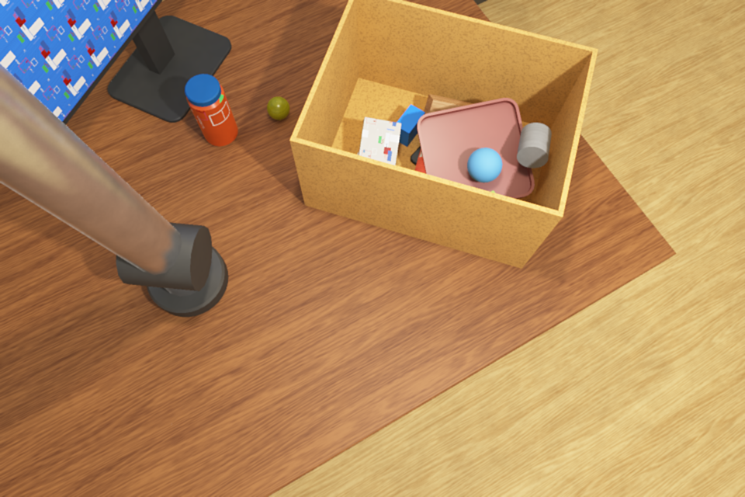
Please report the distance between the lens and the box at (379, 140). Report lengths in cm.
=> 98.8 cm.
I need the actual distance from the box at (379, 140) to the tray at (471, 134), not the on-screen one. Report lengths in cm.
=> 15.7 cm.
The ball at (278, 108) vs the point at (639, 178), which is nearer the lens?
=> The ball at (278, 108).
